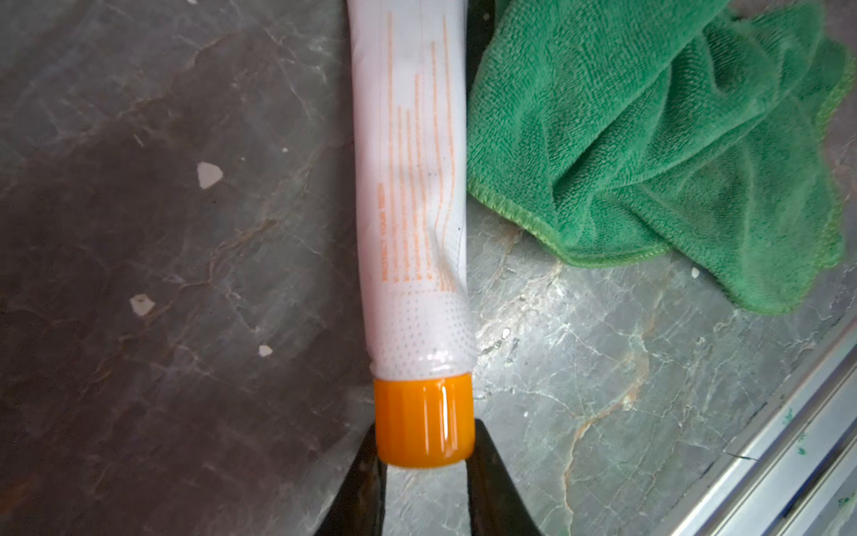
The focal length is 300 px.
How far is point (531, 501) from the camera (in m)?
0.131
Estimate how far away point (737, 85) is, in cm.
12.0
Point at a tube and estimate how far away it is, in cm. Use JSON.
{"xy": [406, 34], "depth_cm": 9.9}
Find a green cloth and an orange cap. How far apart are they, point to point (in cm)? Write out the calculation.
Green cloth: pixel (650, 112), depth ≈ 11.7 cm
Orange cap: pixel (424, 412), depth ≈ 7.6 cm
Gap across the image ≈ 12.6 cm
Depth gap = 11.7 - 7.6 = 4.1 cm
Total distance = sqrt(gap across the image^2 + depth gap^2) = sqrt(12.6^2 + 4.1^2) = 13.3 cm
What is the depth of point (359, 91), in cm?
10.0
